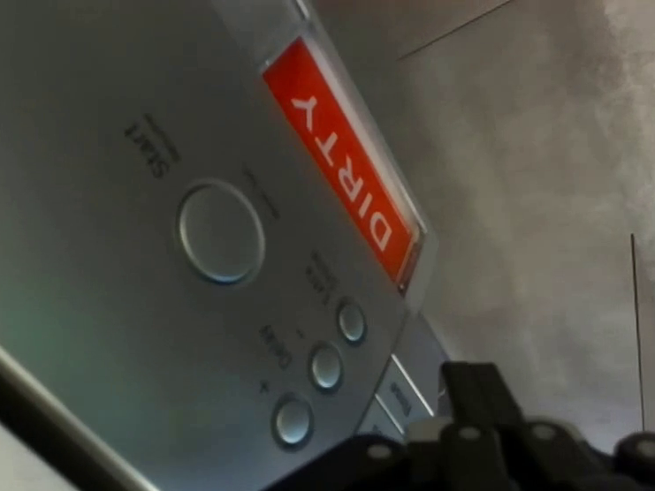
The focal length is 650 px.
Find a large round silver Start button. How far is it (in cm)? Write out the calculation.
Position in the image: (221, 233)
Edges: (204, 182), (237, 282)
Apparent span = √((237 − 204)² + (282 − 182)²) = 105 px
Real span ≈ 2.2 cm
Depth = focal length × real span ÷ apparent span = 650 × 2.2 ÷ 105 = 13.6 cm
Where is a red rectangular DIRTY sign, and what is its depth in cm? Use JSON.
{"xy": [342, 162], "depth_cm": 19.2}
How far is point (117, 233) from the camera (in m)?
0.117
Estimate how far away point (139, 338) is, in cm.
11.8
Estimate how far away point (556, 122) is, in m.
0.780
